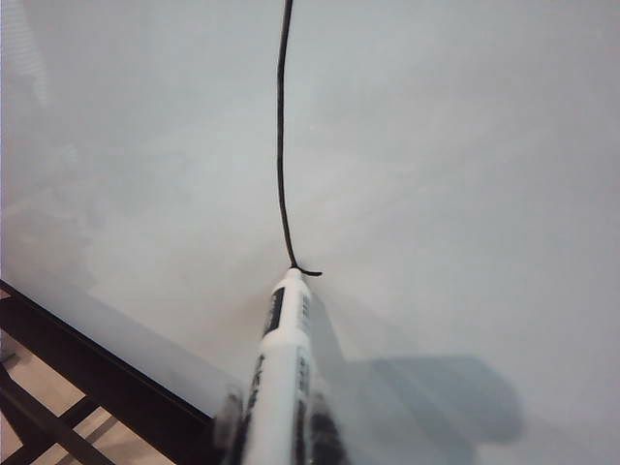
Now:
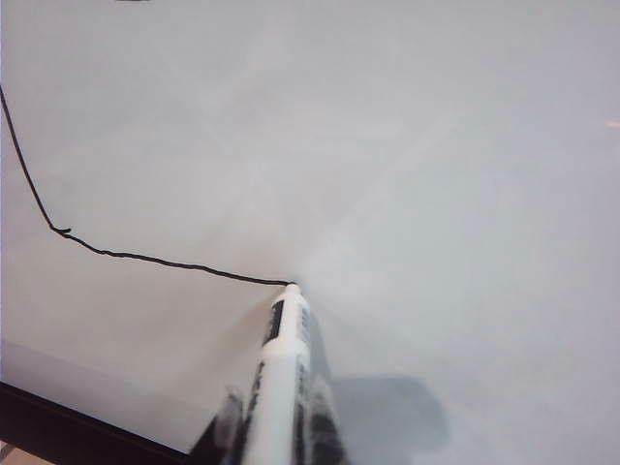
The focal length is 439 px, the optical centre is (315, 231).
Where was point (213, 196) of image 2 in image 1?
[597, 281]
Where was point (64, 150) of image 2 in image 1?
[348, 183]
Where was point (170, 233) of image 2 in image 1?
[480, 310]
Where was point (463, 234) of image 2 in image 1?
out of view
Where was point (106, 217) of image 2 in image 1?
[380, 270]
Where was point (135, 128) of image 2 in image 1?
[487, 170]
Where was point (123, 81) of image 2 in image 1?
[498, 105]
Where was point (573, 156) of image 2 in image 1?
out of view
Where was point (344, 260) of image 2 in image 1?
out of view
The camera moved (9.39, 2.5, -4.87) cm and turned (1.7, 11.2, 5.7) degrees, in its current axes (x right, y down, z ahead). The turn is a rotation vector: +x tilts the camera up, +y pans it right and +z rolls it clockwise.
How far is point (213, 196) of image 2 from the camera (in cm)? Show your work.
In image 1: (597, 281)
Lens distortion: small
Corrected for the turn = (597, 281) rotated by (-1.7, -11.2, -5.7) degrees = (492, 267)
Disparity in x = 492 − 213 = 279 px
Pixels from centre = 492 − 315 = 177 px
Depth = (focal length × move right − pixels from centre × move ahead) ÷ disparity = (439 × 9.39 − 177 × (-4.87)) ÷ 279 = (4122.21 − (-861.99)) ÷ 279 = 4984.2 ÷ 279 = 17.9 cm
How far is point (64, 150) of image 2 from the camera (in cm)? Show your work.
In image 1: (348, 183)
Lens distortion: small
Corrected for the turn = (348, 183) rotated by (-1.7, -11.2, -5.7) degrees = (258, 197)
Disparity in x = 258 − 64 = 194 px
Pixels from centre = 258 − 315 = -57 px
Depth = (focal length × move right − pixels from centre × move ahead) ÷ disparity = (439 × 9.39 − (-57) × (-4.87)) ÷ 194 = (4122.21 − 277.59) ÷ 194 = 3844.62 ÷ 194 = 19.8 cm
